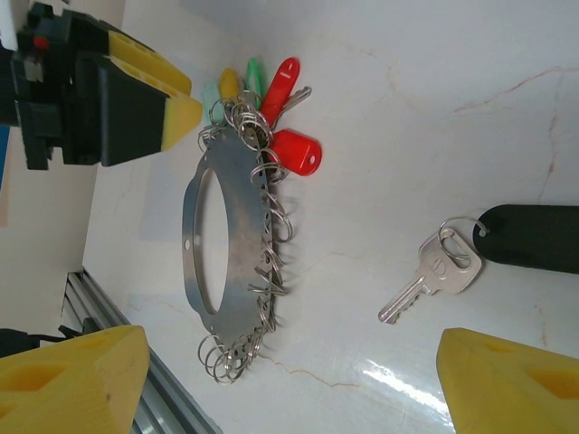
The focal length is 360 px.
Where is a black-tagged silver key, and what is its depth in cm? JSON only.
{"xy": [437, 275], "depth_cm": 14.5}
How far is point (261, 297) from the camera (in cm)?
22.2
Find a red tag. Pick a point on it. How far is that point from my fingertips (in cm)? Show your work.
Where the fingertips would meet: at (292, 344), depth ≈ 9.4 cm
Red tag: at (298, 151), depth ≈ 21.2 cm
Ahead = object depth - fingertip depth = 21.2 - 9.4 = 11.8 cm
Right of the fingertips ≈ 0.5 cm
Down from the fingertips ≈ -7.3 cm
Straight-line distance = √(ahead² + right² + down²) = √(11.8² + 0.5² + (-7.3)²) = 13.9 cm
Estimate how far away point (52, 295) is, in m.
0.695
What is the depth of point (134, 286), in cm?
41.2
